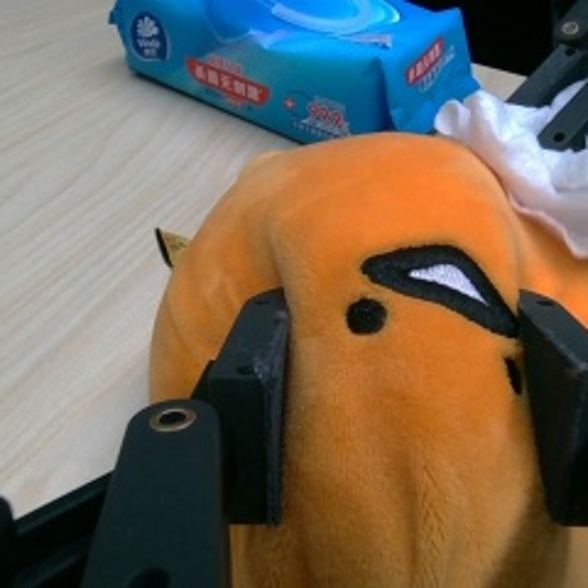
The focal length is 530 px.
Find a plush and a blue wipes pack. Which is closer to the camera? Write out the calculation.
Plush: at (366, 221), depth ≈ 9.3 cm
Blue wipes pack: at (327, 67), depth ≈ 27.1 cm
Depths: 9.3 < 27.1
Answer: plush
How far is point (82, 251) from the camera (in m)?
0.231
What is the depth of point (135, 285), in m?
0.219
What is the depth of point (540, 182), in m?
0.129
